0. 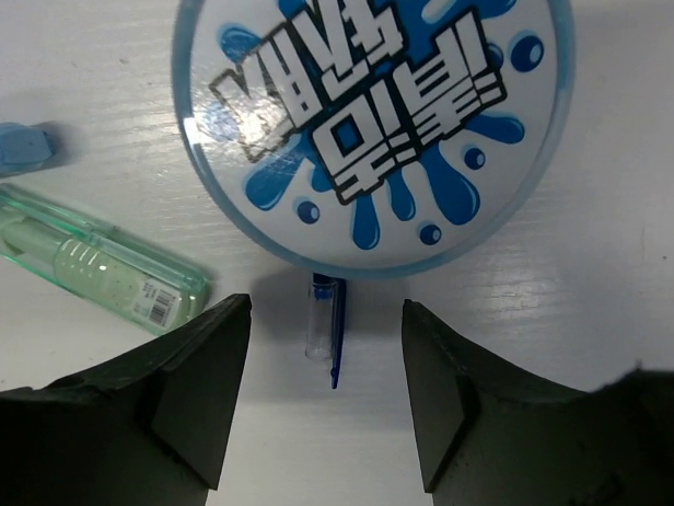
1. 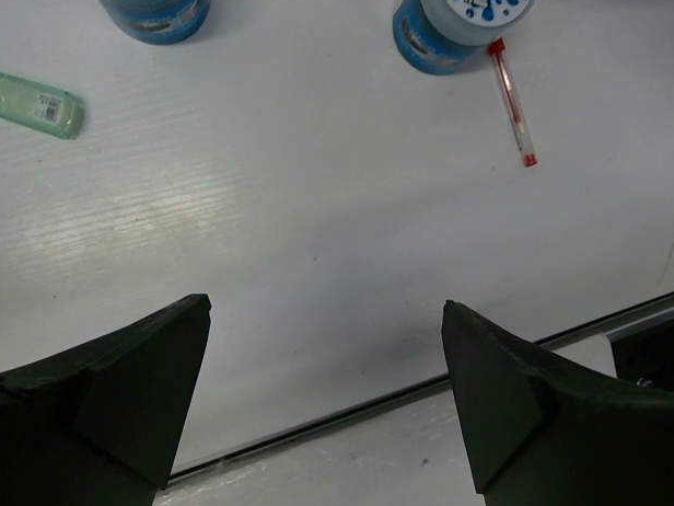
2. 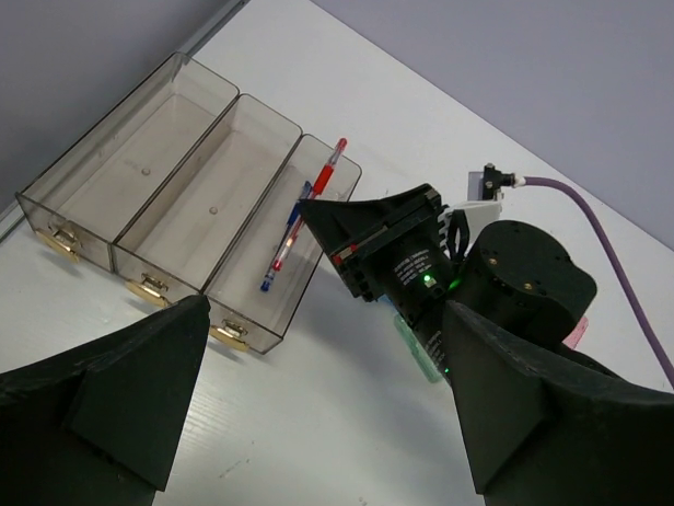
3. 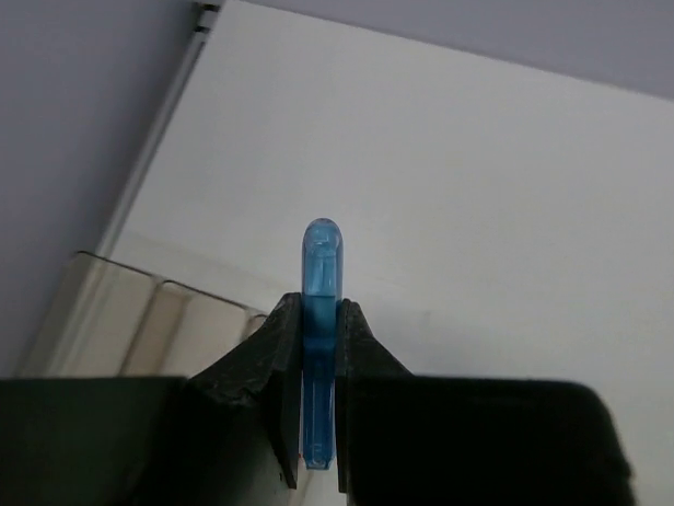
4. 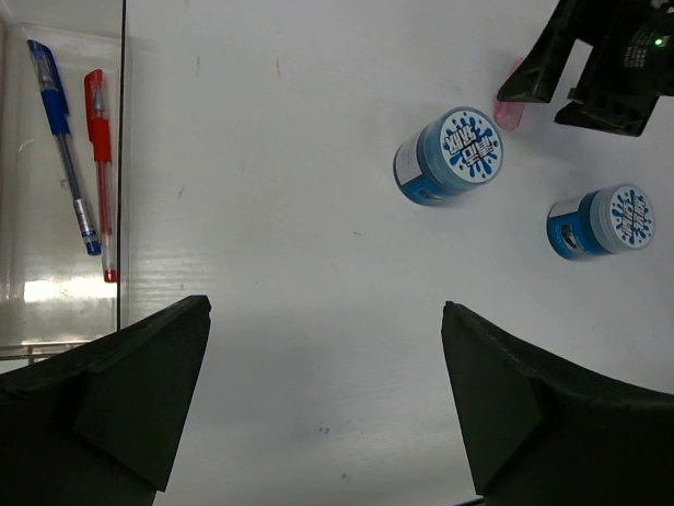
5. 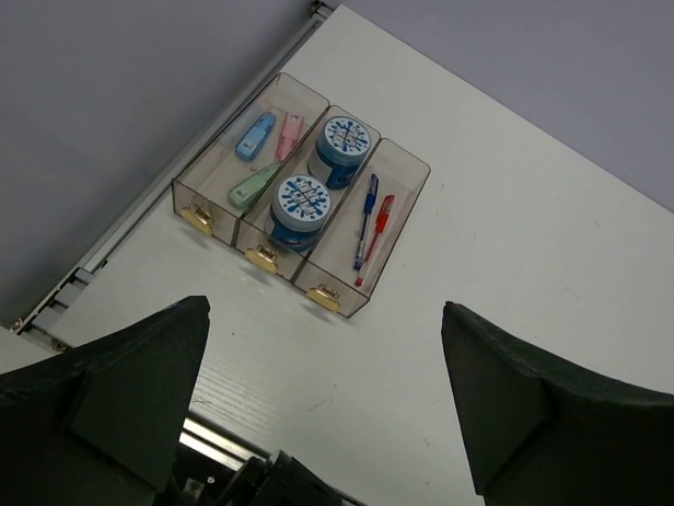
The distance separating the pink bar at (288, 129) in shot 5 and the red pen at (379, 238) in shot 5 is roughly 7.5 inches.
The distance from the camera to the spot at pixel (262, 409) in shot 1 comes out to 11.5 inches.
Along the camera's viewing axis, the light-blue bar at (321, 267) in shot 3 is 5.0 inches out.
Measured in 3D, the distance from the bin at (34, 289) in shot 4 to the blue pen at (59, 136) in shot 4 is 4.1 inches.
